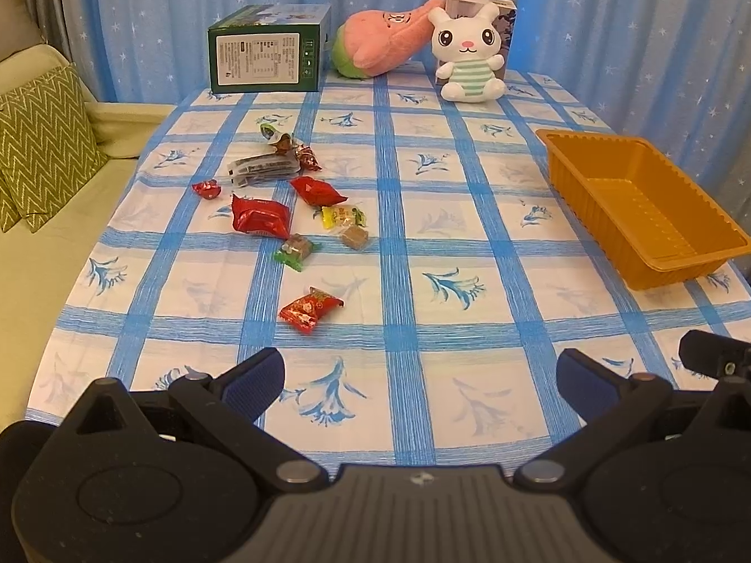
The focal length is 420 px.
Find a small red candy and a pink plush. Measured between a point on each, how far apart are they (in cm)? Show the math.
Small red candy: pixel (253, 216), depth ≈ 38.3 cm
Pink plush: pixel (374, 41), depth ≈ 69.1 cm
Difference across the image ≈ 35.4 cm
Depth difference = 69.1 - 38.3 = 30.8 cm
Distance = sqrt(difference across the image^2 + depth difference^2) = sqrt(35.4^2 + 30.8^2) = 46.9 cm
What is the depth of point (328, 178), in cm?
49.6
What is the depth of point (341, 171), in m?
0.51
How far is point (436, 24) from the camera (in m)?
0.68
